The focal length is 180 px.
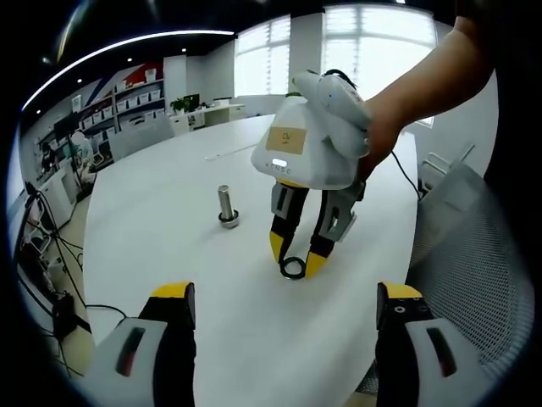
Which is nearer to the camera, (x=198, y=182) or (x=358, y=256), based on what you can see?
(x=358, y=256)

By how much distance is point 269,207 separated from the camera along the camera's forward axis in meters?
0.33

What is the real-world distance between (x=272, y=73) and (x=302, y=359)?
4043mm

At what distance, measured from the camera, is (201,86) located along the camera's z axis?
368.6 cm

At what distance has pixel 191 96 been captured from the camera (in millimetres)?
2535

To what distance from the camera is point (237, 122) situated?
3.576ft

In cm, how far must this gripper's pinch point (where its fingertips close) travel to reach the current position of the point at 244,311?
9.3

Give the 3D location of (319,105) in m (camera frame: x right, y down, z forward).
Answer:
(0.021, -0.055, 0.084)

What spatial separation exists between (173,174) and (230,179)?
200 millimetres

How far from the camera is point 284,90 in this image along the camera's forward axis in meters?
3.01

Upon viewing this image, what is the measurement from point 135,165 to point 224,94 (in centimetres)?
408.4

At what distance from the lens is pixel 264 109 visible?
3419 mm

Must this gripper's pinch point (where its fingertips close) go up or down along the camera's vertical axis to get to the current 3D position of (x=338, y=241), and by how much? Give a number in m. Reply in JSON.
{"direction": "up", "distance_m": 0.025}

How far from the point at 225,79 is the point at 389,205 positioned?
462.7 centimetres

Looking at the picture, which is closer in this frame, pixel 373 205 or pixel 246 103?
pixel 373 205

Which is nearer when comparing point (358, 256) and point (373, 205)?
point (358, 256)

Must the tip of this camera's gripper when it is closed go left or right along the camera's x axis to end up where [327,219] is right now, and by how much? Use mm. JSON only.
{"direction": "right", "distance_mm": 42}

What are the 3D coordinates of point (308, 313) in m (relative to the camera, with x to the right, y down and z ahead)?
(0.031, 0.117, 0.174)

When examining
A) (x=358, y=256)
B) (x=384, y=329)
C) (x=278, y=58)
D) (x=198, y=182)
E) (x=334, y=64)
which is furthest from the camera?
(x=278, y=58)

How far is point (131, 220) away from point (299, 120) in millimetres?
388

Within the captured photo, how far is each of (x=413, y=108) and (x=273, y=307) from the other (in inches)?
10.69

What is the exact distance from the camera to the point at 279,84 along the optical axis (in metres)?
3.00

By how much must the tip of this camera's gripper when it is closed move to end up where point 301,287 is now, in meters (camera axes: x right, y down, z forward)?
(0.021, 0.038, 0.086)

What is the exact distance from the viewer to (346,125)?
79 mm

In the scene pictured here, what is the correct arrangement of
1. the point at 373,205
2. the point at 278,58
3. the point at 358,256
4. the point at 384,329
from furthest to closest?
the point at 278,58, the point at 373,205, the point at 358,256, the point at 384,329

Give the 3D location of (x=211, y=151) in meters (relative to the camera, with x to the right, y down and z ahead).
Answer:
(-0.256, -0.209, 0.603)

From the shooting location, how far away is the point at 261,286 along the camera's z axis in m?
0.20
